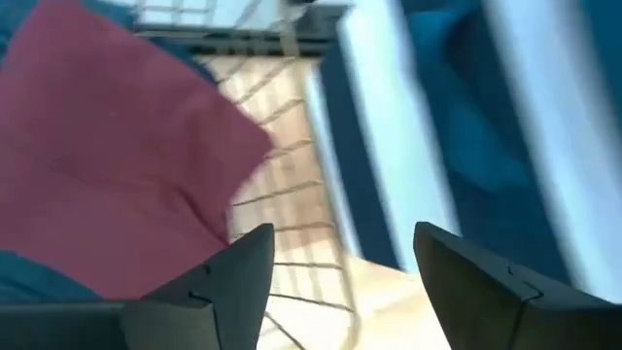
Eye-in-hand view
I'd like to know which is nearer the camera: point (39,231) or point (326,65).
Point (39,231)
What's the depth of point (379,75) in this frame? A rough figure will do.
232 millimetres
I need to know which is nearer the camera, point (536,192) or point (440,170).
Point (536,192)
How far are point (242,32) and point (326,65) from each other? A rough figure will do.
100 millimetres
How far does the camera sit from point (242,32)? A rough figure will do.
321 millimetres
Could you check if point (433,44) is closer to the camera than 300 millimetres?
Yes
